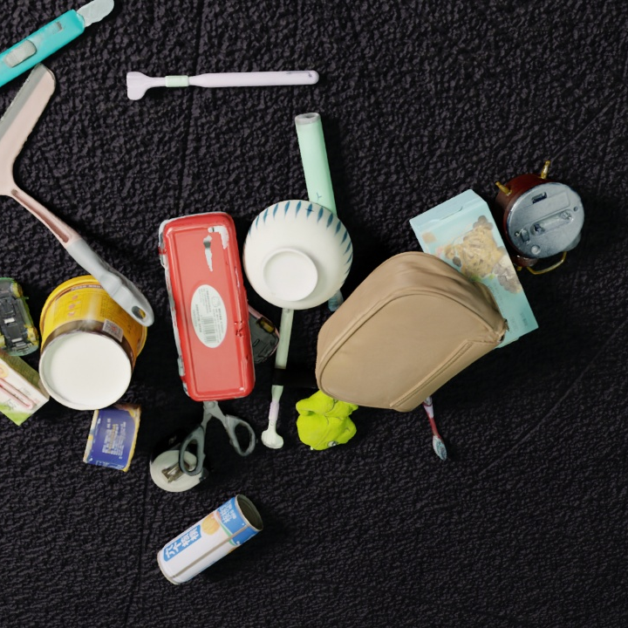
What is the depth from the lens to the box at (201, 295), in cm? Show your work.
Edges: (193, 215), (223, 400)
Real size across the line of sight ≈ 20.1 cm
Size in the image = √((223 - 193)² + (400 - 215)²) = 187 px
Focal length ≈ 800 px
Distance from the camera = focal length × real size / size in the image = 800 × 20.1 / 187 = 86.0 cm
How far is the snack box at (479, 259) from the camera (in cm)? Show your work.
Edges: (443, 203), (512, 342)
Real size across the line of sight ≈ 17.1 cm
Size in the image = √((512 - 443)² + (342 - 203)²) = 155 px
Distance from the camera = focal length × real size / size in the image = 800 × 17.1 / 155 = 88.3 cm
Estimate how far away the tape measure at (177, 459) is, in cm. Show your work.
Edges: (149, 472), (204, 433)
Real size across the line of sight ≈ 8.2 cm
Size in the image = √((204 - 149)² + (472 - 433)²) = 67 px
Distance from the camera = focal length × real size / size in the image = 800 × 8.2 / 67 = 97.9 cm
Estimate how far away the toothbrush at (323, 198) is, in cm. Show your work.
Edges: (306, 113), (339, 305)
Real size across the line of sight ≈ 20.7 cm
Size in the image = √((339 - 306)² + (305 - 113)²) = 195 px
Distance from the camera = focal length × real size / size in the image = 800 × 20.7 / 195 = 84.9 cm
